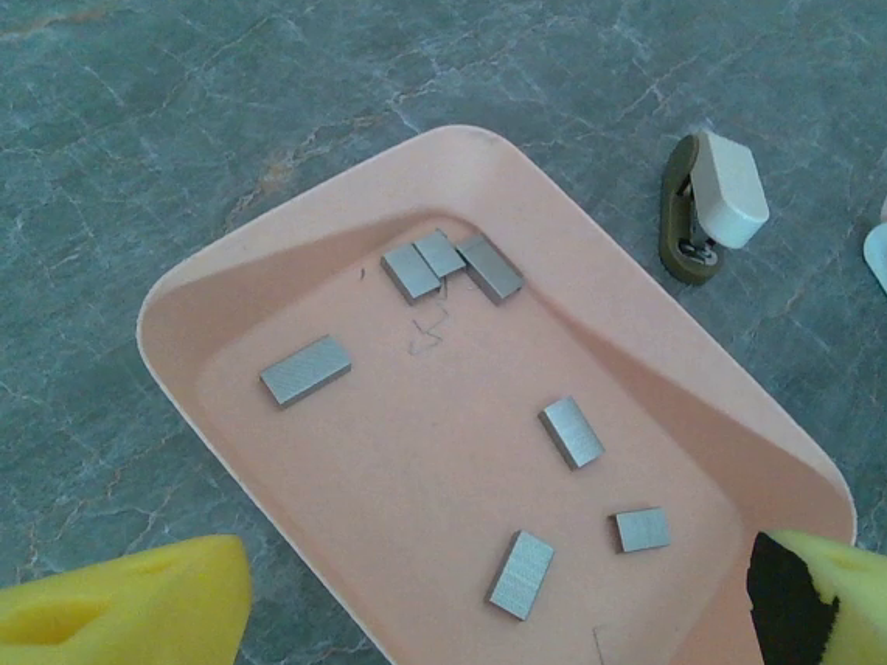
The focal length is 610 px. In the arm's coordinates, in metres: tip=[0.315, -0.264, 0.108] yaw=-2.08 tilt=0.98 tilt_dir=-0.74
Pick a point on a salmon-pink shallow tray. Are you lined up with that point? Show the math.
Salmon-pink shallow tray: at (401, 476)
Where the gripper would land, going straight down: (395, 610)
Gap right in the picture ≈ -0.001 m
Gap up in the picture ≈ 0.038 m
Picture right, in the arm's axes = (cos(yaw), sin(yaw)) = (cos(-2.08), sin(-2.08)) = (-0.487, -0.873)
Picture up, in the arm's axes = (-sin(yaw), cos(yaw)) = (0.873, -0.487)
Move = gap right × picture right + gap up × picture up = -0.001 × (-0.487, -0.873) + 0.038 × (0.873, -0.487) = (0.034, -0.018) m
Goal = tip + move = (0.315, -0.264) + (0.034, -0.018) = (0.349, -0.282) m
Distance to move = √(0.034² + (-0.018)²) = 0.038 m
Lined up (within 0.02 m)? 0.038 ≥ 0.02, so no
